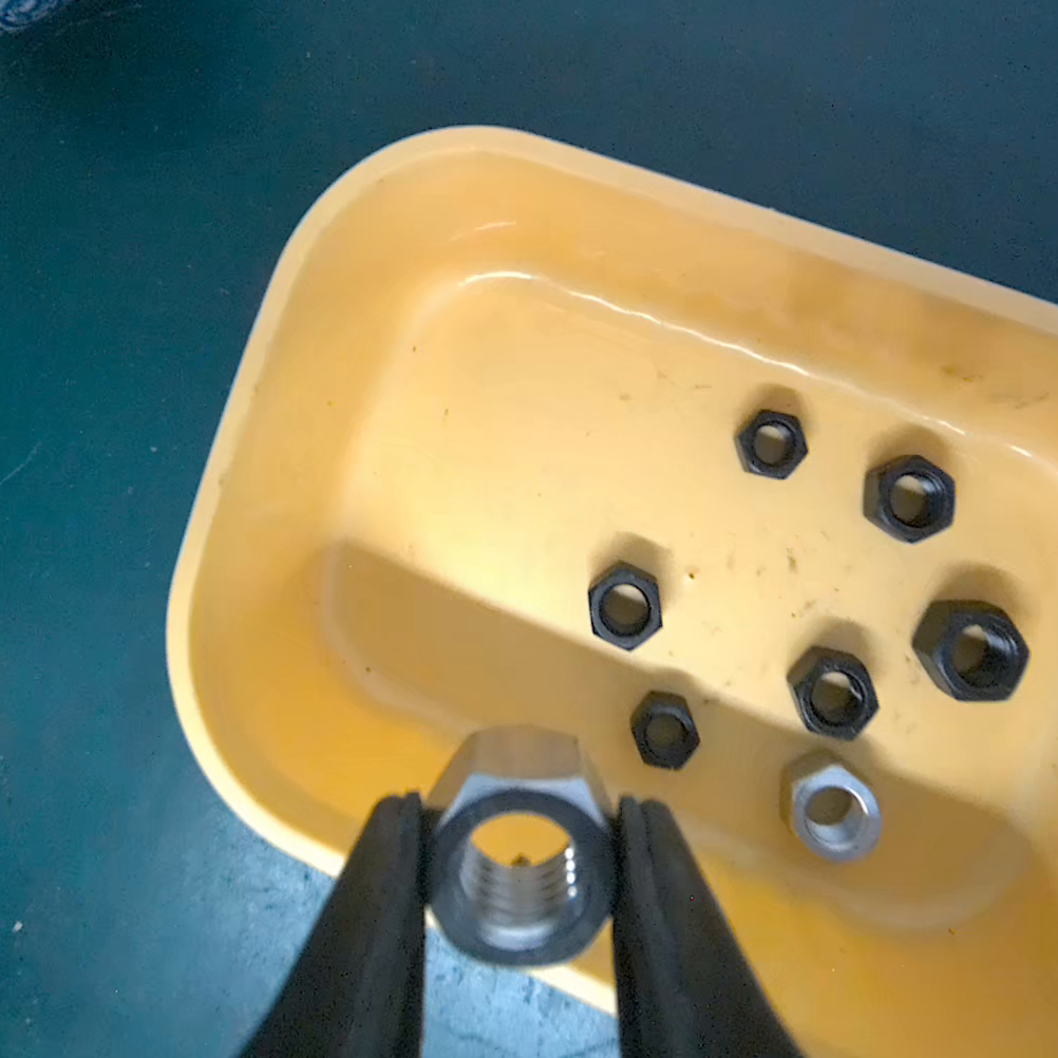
Operator: How far is the grey nut at pixel column 971, row 650 away from the shallow yellow plastic storage box at pixel column 534, row 320?
Robot: They're about 15.9 centimeters apart.
Operator: Range to the grey nut at pixel column 971, row 650?
Robot: 20.8 centimeters, roughly.
Operator: Tell me the distance from the viewpoint to the shallow yellow plastic storage box.
Robot: It's about 22.9 centimeters away.
Operator: Check whether the width of the larger silver nut at pixel column 521, row 914 is under 1 centimeter. (Y/N)
Robot: N
